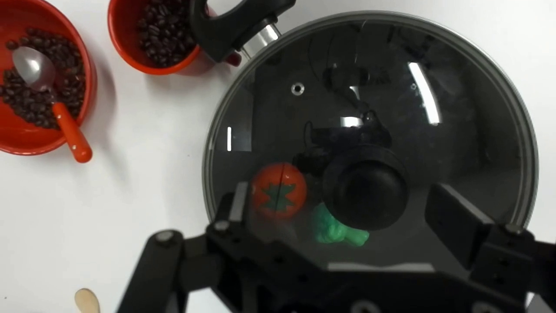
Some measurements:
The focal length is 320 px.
Prompt: Is distance camera to pixel [70, 211] smaller than 0.3 metres? (yes/no)
Response: No

Prompt: I need to know which of pixel [393, 203] and pixel [505, 278] is farther from the camera.
Response: pixel [393, 203]

Prompt: Which object, pixel [211, 103] or pixel [454, 208], has more distance to the camera?
Response: Pixel [211, 103] is the more distant one.

Prompt: Tell me how far into the scene pixel [271, 265] sits, measured from the camera. Report lengths in metres.
Response: That's 0.089 metres.

